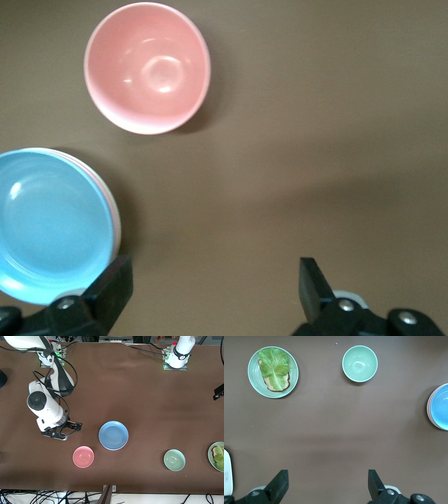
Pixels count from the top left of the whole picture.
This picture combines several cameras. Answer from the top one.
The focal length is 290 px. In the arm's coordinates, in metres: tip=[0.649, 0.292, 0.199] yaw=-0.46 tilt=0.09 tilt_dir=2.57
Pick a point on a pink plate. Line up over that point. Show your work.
Pink plate: at (112, 204)
Where the gripper would land: (241, 190)
Error right in the picture ≈ -0.156 m
Error up in the picture ≈ -0.012 m
Picture right, in the arm's axes = (cos(yaw), sin(yaw)) = (cos(-0.46), sin(-0.46)) = (0.896, -0.444)
Picture up, in the arm's axes = (-sin(yaw), cos(yaw)) = (0.444, 0.896)
Move = error right × picture right + error up × picture up = -0.156 × (0.896, -0.444) + (-0.012) × (0.444, 0.896) = (-0.145, 0.059) m
New position = tip + move = (0.649, 0.292) + (-0.145, 0.059) = (0.504, 0.351) m
Length of the move = √((-0.145)² + 0.059²) = 0.157 m
Lined up already (within 0.02 m)? 0.157 ≥ 0.02, so no
